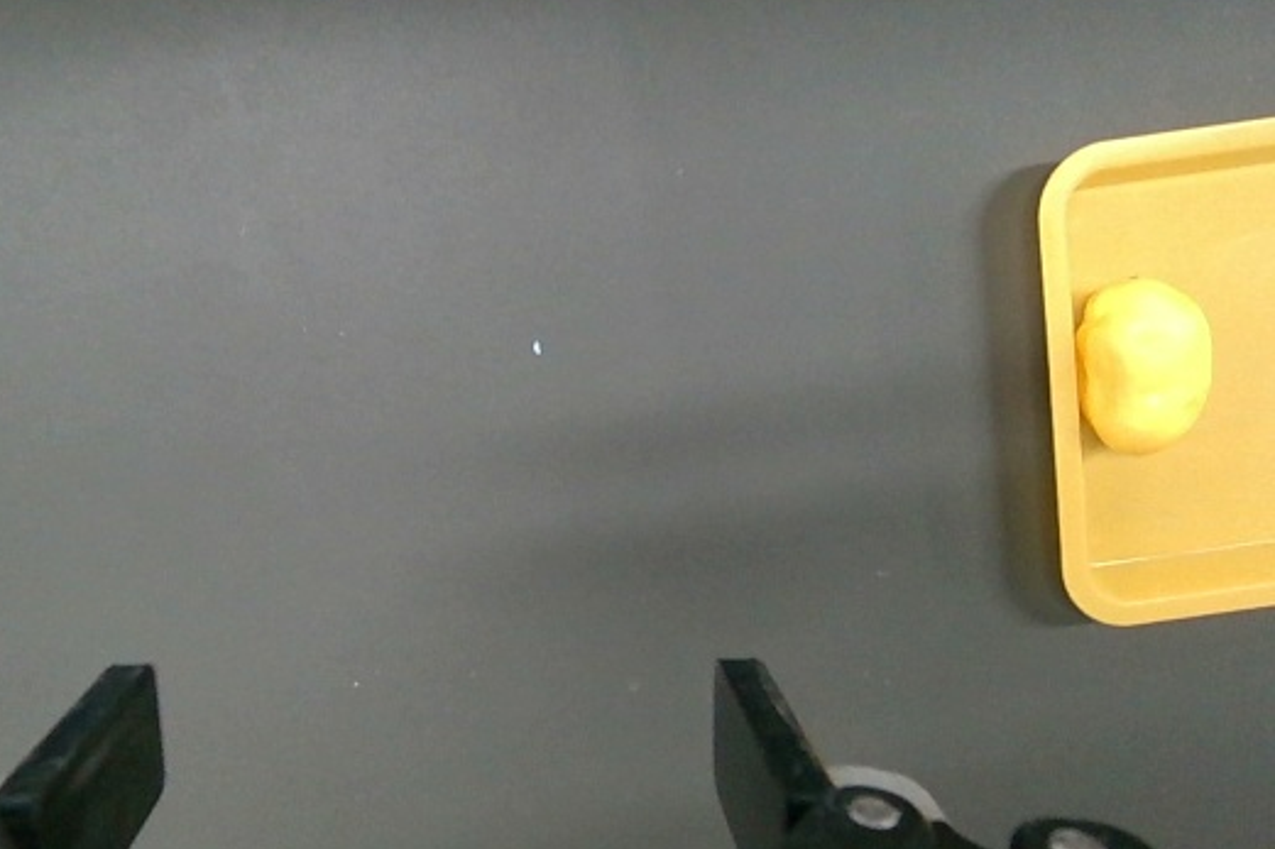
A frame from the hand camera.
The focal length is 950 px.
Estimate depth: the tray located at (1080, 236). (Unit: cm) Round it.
51 cm
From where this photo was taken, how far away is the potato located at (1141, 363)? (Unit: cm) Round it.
48 cm
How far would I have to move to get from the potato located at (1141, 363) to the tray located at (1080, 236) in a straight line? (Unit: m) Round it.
0.08 m
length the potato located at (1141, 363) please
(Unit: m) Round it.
0.09 m
